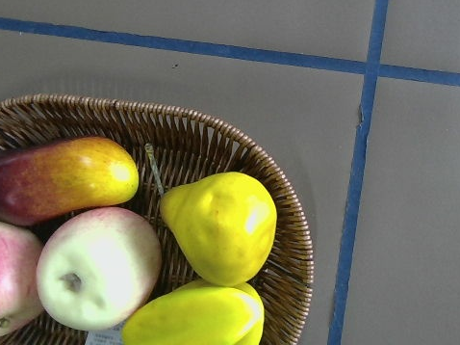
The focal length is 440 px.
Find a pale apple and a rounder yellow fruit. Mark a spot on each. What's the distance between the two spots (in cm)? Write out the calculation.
Pale apple: pixel (99, 263), depth ≈ 28.8 cm
Rounder yellow fruit: pixel (220, 217), depth ≈ 27.7 cm
Difference in the image plane ≈ 8.6 cm
Depth difference = 28.8 - 27.7 = 1.1 cm
Straight-line distance = √(difference in the image plane² + depth difference²) = √(8.6² + 1.1²) = 8.7 cm
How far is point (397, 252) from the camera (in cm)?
34.8
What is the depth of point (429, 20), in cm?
34.8
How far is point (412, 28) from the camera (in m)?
0.350
